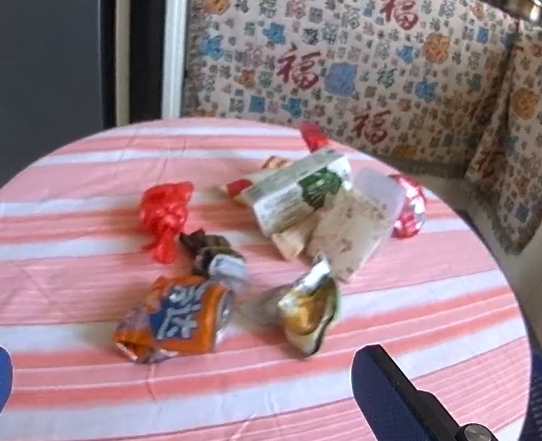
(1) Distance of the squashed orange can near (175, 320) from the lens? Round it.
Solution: 0.27 m.
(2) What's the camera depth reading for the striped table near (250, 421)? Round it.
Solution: 0.27 m.
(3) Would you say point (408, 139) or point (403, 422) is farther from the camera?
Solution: Point (408, 139).
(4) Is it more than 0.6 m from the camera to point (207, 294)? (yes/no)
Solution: No.
